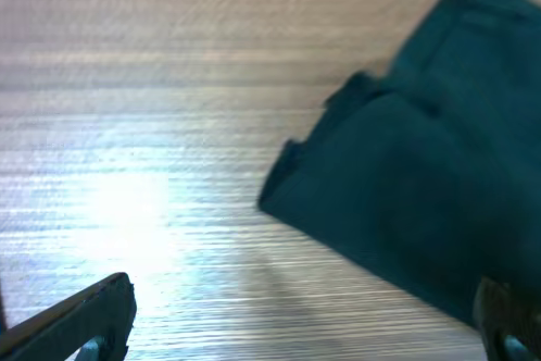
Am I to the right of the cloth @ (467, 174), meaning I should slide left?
no
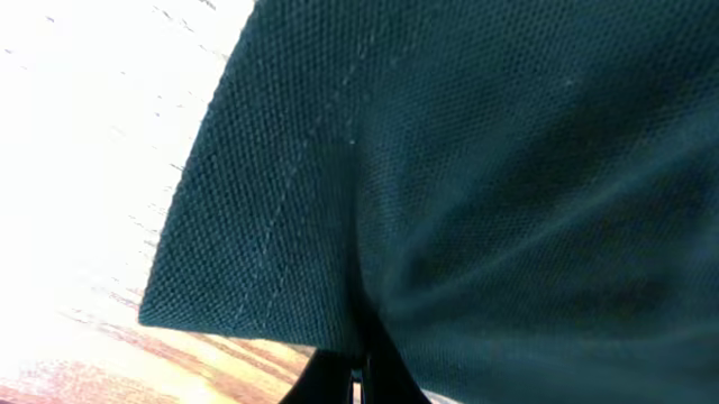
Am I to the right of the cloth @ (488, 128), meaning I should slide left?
no
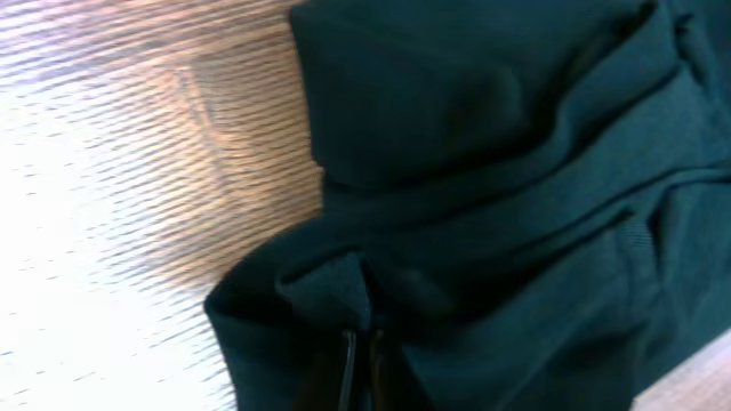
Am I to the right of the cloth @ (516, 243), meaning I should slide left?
no
